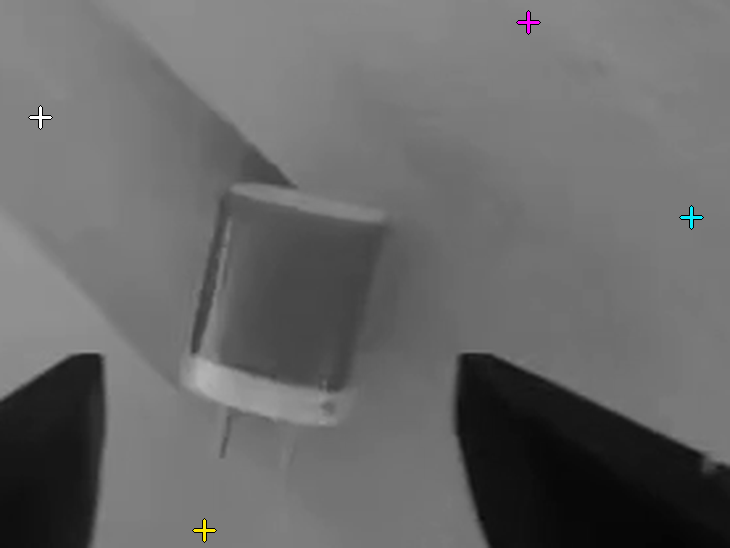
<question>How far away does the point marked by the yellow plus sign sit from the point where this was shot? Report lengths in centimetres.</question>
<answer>17.4</answer>
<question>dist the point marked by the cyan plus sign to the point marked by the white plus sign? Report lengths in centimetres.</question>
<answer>12.0</answer>
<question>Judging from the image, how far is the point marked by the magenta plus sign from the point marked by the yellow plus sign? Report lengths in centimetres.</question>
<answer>11.5</answer>
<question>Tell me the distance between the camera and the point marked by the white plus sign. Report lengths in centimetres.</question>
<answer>16.1</answer>
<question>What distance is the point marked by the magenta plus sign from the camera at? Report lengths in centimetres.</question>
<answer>15.2</answer>
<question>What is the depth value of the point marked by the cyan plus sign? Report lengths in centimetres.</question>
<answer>15.6</answer>
